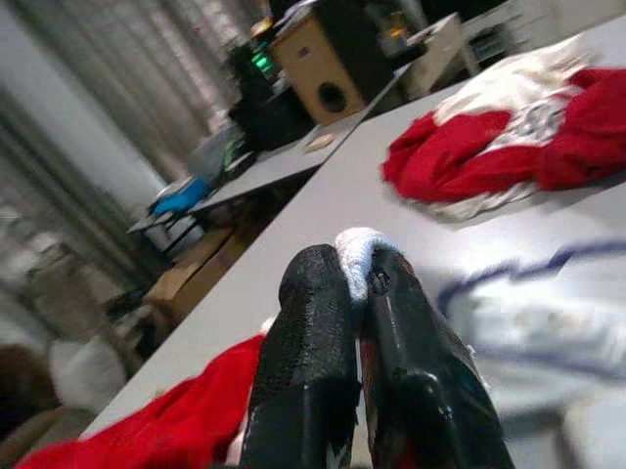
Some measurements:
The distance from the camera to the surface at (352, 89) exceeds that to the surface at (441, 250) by 74.7 cm.
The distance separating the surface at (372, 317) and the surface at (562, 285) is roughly 35.2 cm.
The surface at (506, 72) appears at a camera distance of 68.6 cm.
